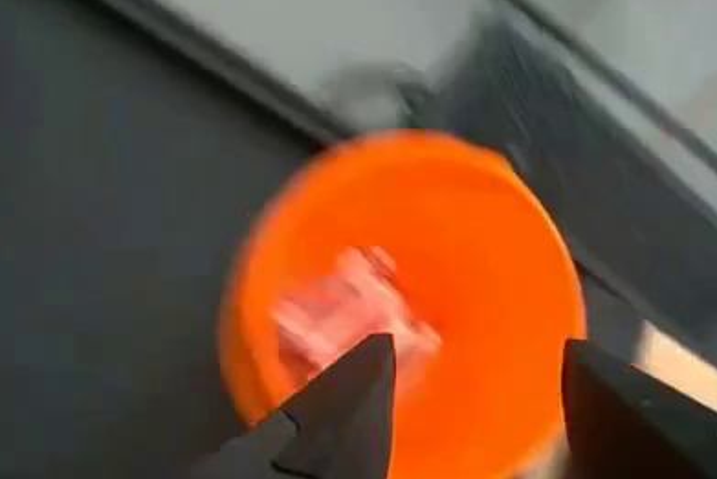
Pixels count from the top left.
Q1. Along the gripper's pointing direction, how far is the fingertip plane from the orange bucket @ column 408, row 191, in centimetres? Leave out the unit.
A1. 18.6

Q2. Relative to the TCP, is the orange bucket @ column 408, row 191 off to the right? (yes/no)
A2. No

